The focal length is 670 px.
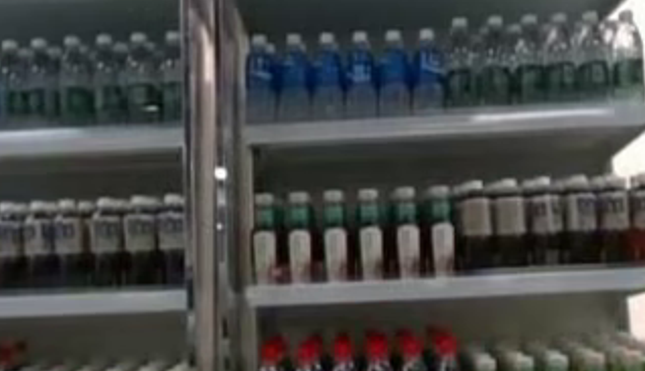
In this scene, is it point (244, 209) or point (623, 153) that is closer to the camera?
point (244, 209)

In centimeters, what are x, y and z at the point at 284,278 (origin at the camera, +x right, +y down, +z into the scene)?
(-7.7, 19.5, 138.4)

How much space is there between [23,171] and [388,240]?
0.889 metres

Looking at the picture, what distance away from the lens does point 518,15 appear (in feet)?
5.719

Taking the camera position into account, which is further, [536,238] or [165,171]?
[165,171]

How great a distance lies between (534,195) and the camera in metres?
1.381

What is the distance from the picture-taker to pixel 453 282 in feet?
4.325

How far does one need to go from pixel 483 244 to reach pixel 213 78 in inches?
24.84

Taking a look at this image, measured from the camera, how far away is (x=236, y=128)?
1.412 m

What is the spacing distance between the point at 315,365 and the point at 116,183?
709 millimetres

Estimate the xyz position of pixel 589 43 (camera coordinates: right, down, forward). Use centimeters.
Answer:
(56.1, -29.5, 144.3)

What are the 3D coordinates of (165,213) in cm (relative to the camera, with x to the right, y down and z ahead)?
(-32.7, 6.1, 140.7)

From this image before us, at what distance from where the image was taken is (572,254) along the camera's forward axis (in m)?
1.365

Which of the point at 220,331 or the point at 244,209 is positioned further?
the point at 244,209

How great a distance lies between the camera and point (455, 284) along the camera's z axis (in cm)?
131.8

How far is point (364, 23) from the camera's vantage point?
5.820ft

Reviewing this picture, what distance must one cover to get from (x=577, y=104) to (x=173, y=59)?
2.796ft

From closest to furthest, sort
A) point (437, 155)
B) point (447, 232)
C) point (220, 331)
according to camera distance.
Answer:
point (220, 331), point (447, 232), point (437, 155)

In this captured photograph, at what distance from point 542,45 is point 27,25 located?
1.230m

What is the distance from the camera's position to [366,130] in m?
1.429

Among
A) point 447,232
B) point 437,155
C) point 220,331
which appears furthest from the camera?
point 437,155

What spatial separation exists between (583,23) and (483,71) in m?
0.244

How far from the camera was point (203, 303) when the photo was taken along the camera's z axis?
1.226 metres
